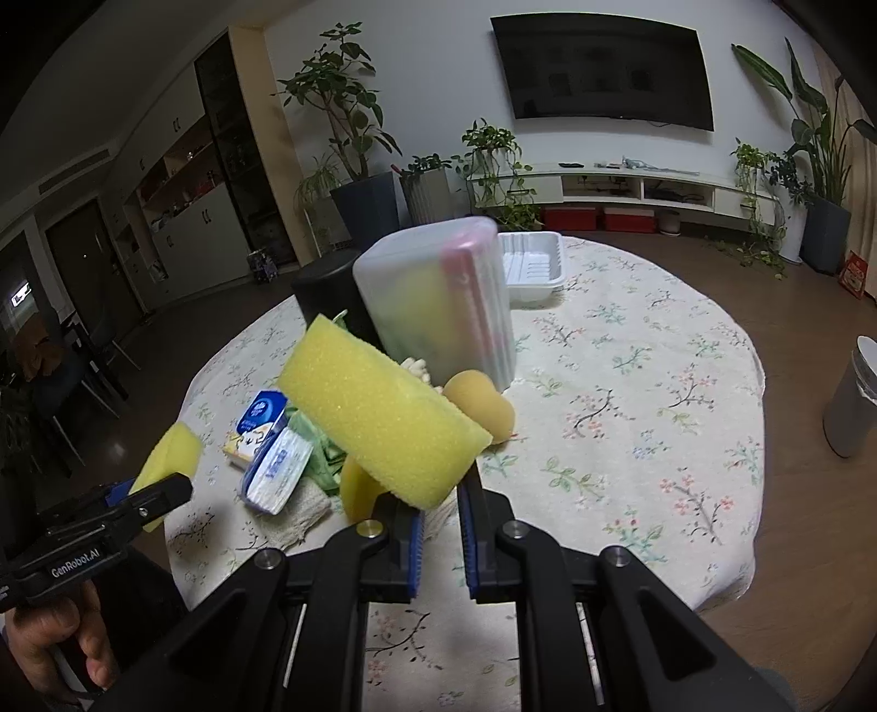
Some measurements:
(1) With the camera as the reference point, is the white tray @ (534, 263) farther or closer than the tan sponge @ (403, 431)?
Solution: farther
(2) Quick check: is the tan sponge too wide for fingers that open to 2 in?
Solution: nope
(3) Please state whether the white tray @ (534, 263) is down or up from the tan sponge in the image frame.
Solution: up
